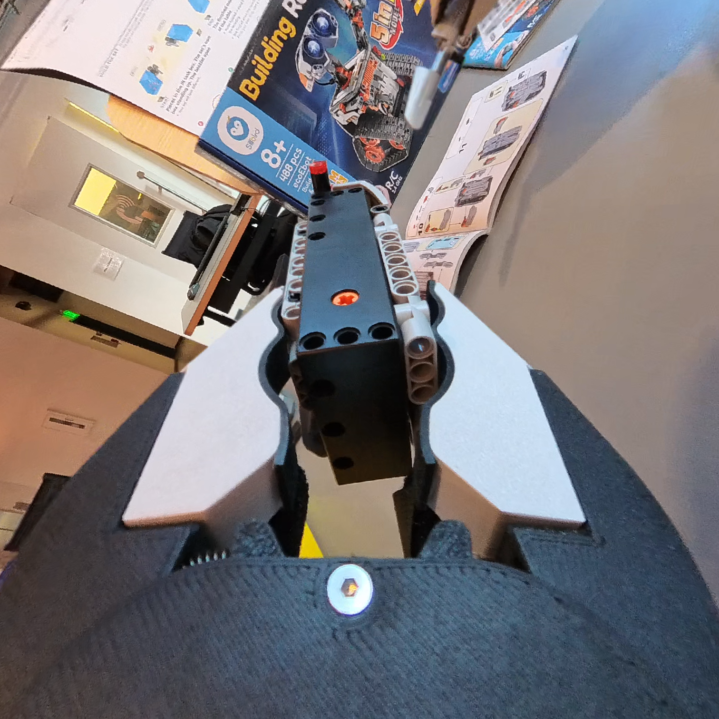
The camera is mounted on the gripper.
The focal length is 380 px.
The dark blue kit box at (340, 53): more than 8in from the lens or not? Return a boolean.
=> true
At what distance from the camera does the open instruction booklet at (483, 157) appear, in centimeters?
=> 33.4cm
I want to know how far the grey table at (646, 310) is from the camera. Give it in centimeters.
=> 18.3cm
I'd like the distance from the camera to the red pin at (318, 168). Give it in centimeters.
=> 16.2cm
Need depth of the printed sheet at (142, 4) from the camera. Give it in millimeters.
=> 445mm
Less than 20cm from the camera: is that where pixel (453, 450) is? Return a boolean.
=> true
